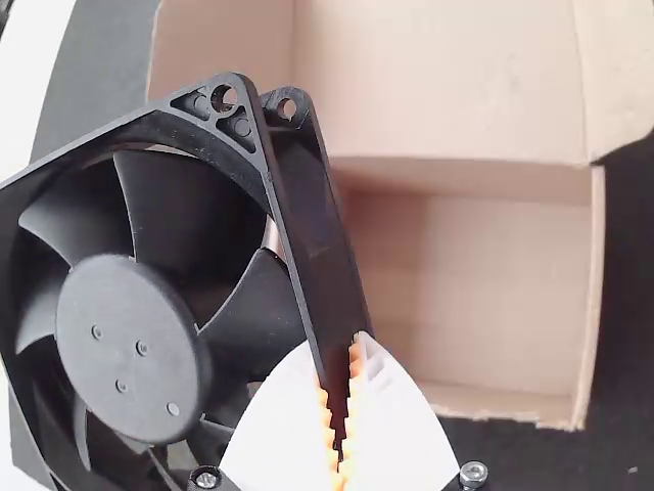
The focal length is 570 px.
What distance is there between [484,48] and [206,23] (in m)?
0.141

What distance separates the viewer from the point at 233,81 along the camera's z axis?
0.400ft

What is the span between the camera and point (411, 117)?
0.895 feet

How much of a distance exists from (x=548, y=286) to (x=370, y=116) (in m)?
0.150

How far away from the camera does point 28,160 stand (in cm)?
58.9

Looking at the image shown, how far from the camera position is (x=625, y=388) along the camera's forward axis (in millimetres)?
293

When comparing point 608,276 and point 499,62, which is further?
point 608,276

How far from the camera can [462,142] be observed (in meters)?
0.261

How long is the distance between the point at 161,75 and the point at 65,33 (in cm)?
50.5

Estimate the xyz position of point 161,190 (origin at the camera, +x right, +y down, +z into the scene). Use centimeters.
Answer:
(-4.7, -1.8, 14.8)

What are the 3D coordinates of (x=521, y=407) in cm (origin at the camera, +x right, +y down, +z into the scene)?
(10.2, 8.2, 28.3)

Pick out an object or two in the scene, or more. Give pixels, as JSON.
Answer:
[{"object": "fan", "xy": [133, 338]}]

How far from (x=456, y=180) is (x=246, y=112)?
210mm

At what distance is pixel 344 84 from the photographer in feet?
0.947

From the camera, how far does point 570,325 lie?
1.026ft

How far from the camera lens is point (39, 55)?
2.067ft

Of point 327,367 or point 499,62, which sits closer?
point 327,367

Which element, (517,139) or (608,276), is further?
(608,276)
